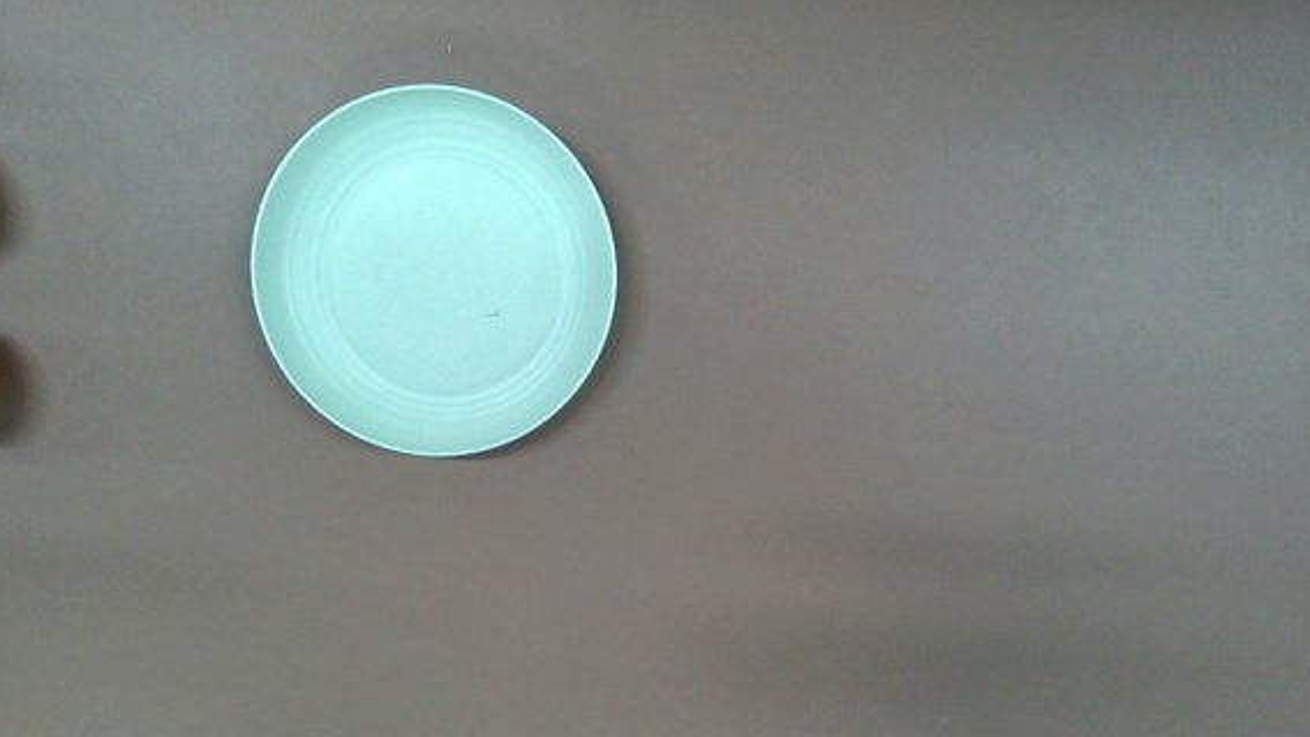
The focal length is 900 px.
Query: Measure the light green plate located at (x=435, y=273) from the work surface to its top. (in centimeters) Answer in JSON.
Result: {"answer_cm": 1.9}
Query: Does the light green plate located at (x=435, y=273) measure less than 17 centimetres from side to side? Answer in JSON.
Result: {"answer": false}
